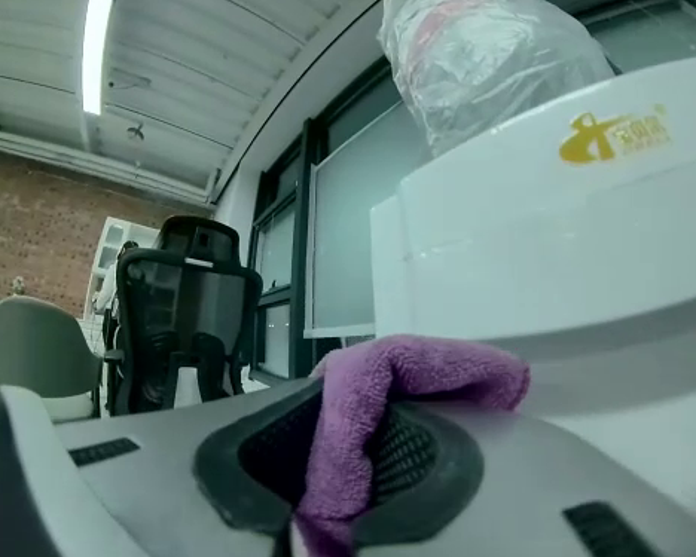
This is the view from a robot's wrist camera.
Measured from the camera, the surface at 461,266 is 3.7 in away.
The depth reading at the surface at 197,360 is 25.4 in.
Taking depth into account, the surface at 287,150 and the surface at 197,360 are 82.6 in apart.
